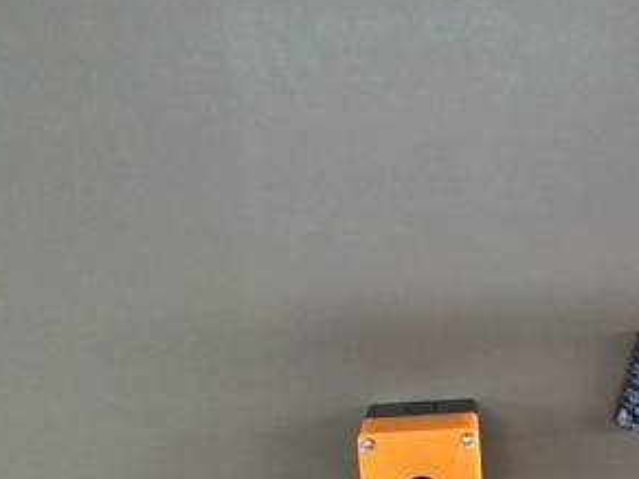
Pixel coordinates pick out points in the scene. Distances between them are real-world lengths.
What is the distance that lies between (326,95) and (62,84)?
162mm

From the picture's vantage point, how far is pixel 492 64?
0.518 meters

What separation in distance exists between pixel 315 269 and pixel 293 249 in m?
0.018

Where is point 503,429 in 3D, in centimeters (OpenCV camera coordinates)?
(12.0, 12.5, 54.1)

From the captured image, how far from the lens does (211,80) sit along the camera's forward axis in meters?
0.547

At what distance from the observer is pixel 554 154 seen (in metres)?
0.517

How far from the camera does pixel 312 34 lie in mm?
534

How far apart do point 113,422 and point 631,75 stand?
1.315ft

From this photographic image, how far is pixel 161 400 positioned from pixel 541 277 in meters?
0.261

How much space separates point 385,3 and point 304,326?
20.6cm

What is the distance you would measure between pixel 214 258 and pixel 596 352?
252 mm

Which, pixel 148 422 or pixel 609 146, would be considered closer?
pixel 609 146

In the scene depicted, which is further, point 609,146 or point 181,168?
point 181,168

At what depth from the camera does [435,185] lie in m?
0.531

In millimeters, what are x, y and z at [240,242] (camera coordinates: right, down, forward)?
(-48, 3, 556)

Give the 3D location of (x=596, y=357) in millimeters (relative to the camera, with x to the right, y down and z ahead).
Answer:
(178, 75, 526)

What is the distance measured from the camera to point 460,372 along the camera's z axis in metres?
0.542

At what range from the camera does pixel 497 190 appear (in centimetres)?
52.5

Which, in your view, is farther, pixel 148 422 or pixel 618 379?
pixel 148 422

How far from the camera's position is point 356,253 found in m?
0.544

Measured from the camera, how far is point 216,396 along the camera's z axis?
1.871ft
